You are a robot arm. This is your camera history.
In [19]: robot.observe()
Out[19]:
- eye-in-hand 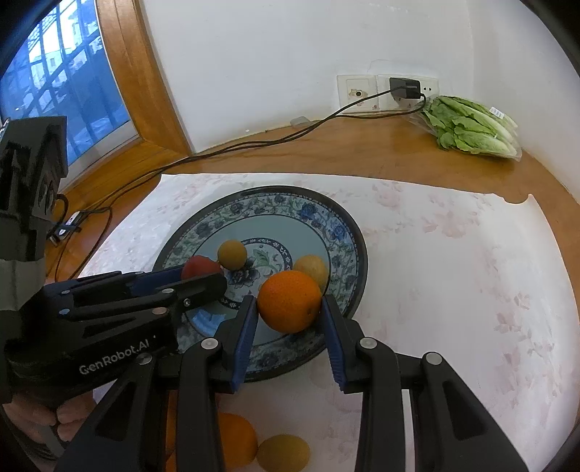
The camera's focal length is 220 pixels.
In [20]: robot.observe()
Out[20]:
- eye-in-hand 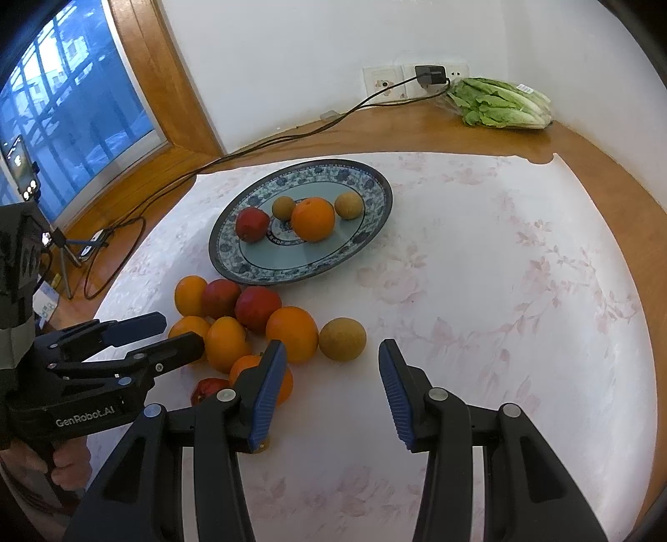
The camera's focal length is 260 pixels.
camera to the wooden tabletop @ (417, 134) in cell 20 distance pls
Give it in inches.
13.1
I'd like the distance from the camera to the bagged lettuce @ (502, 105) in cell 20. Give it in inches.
11.2
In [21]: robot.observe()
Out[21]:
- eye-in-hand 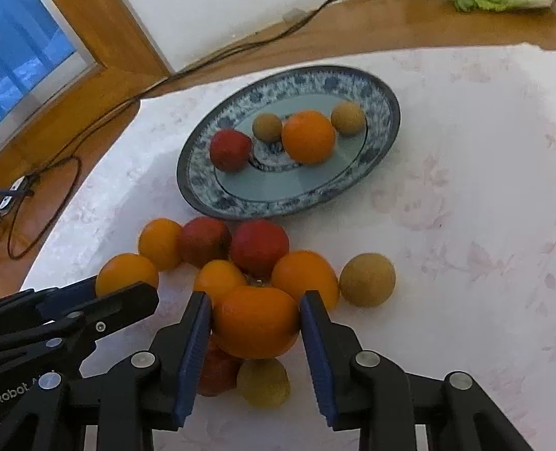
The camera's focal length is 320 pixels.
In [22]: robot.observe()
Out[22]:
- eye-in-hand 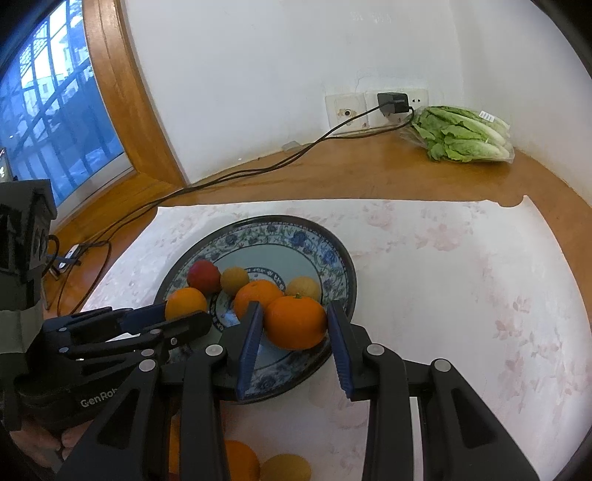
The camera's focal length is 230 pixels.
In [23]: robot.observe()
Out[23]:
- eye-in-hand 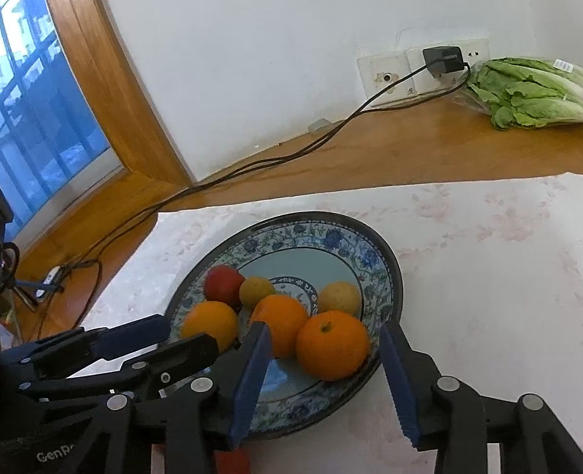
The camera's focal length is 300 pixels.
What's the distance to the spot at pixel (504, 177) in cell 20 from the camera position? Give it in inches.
8.5
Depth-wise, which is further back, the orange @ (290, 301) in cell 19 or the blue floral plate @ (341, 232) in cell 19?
blue floral plate
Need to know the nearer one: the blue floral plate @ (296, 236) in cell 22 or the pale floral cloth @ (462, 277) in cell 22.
pale floral cloth
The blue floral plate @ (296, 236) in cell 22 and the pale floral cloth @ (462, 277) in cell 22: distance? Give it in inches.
6.0
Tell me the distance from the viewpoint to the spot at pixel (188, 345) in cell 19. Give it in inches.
5.1
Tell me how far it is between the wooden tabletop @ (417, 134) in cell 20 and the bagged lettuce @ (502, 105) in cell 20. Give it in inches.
7.1
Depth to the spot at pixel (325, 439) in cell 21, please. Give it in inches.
4.6
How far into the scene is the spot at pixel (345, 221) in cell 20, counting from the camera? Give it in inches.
8.6
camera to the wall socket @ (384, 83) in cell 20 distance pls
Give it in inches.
16.5
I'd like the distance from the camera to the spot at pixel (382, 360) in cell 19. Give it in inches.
2.6
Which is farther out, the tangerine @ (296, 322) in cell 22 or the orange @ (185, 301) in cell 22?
orange
